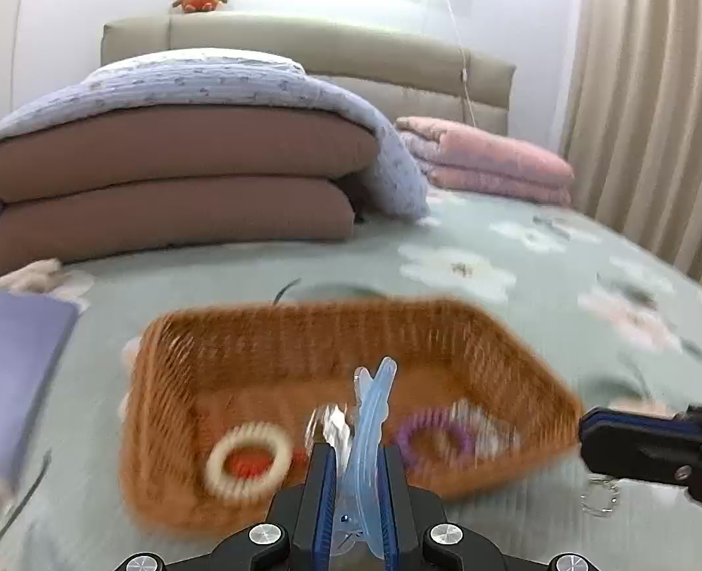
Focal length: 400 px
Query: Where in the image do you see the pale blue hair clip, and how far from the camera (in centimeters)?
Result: 369,426, 13 cm
